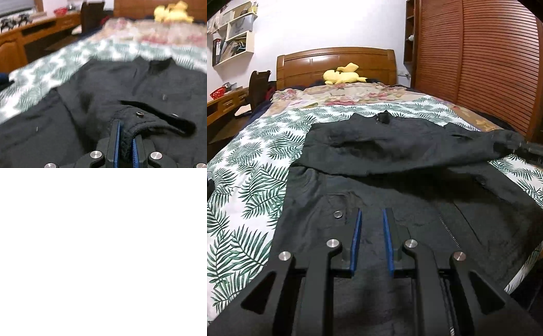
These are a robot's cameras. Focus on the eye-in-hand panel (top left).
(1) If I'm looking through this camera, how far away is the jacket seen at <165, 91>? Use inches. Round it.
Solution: 15 inches
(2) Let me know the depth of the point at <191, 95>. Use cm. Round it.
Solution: 34 centimetres
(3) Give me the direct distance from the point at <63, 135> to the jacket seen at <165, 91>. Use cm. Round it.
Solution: 29 centimetres
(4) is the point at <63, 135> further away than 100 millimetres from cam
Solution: yes
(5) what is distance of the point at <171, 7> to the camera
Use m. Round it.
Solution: 1.41 metres
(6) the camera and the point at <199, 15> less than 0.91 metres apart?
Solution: no
